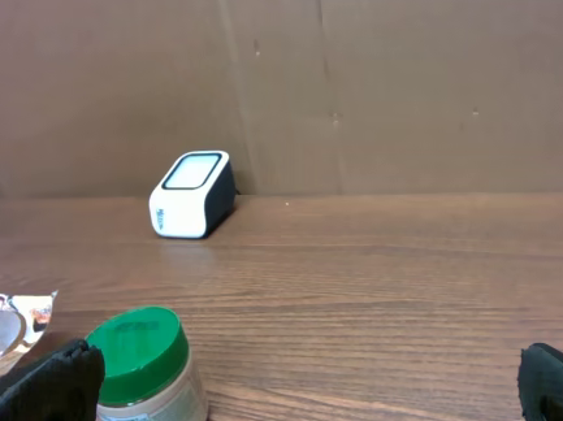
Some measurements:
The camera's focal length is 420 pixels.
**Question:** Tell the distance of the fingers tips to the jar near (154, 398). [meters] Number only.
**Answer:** 0.209

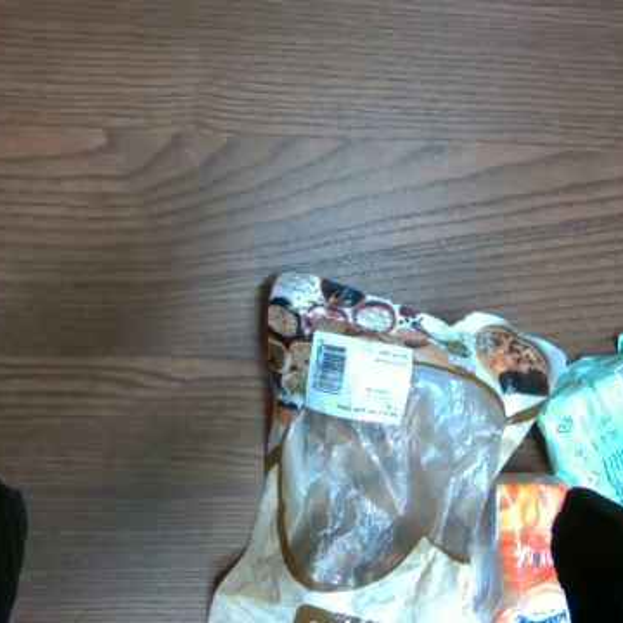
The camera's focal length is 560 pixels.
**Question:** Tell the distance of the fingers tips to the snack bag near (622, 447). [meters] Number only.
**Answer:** 0.291

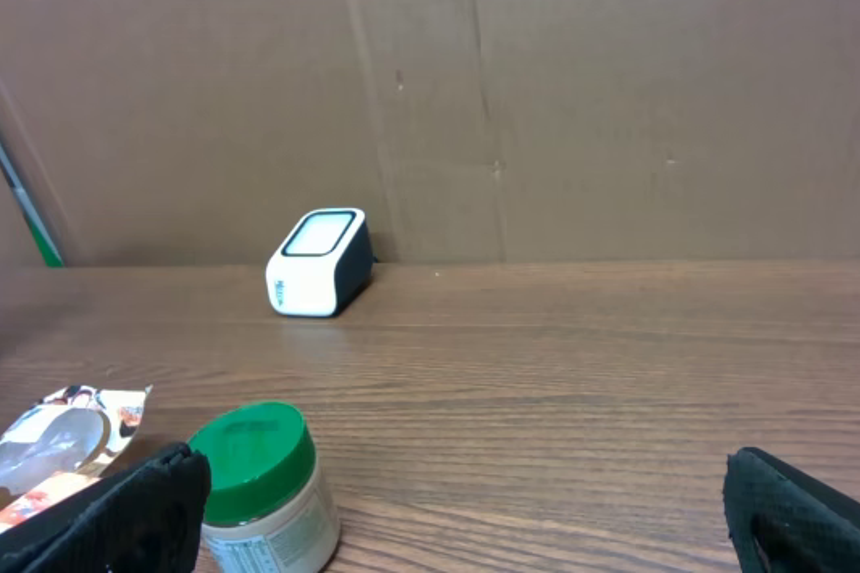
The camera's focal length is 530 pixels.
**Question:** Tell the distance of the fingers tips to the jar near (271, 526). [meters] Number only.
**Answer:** 0.214

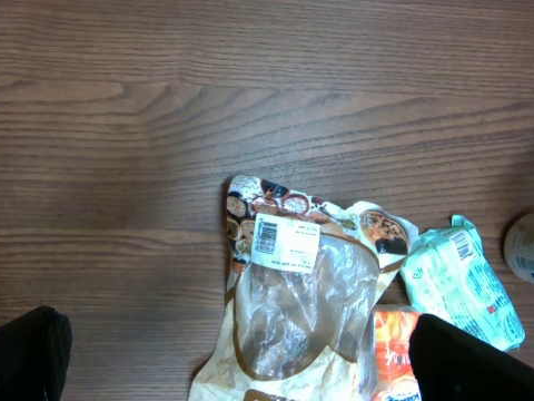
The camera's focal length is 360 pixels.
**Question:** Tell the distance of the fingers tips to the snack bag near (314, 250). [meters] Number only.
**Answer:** 0.184

